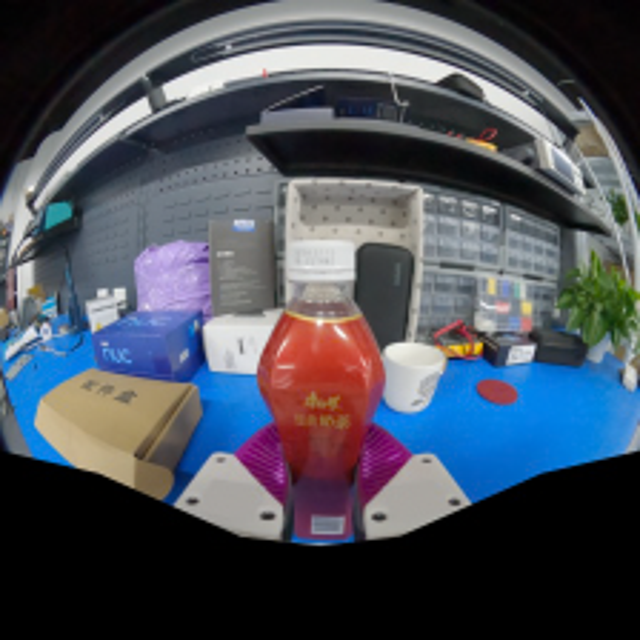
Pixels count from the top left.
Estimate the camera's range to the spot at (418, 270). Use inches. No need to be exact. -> Approx. 17in.
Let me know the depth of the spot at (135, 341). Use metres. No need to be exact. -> Approx. 0.32m.
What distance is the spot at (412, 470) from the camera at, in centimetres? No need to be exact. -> Approx. 8cm.
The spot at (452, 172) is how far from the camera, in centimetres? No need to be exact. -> Approx. 51cm.
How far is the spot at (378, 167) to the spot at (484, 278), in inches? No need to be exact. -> Approx. 16in.
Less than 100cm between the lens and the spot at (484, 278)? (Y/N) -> Y.
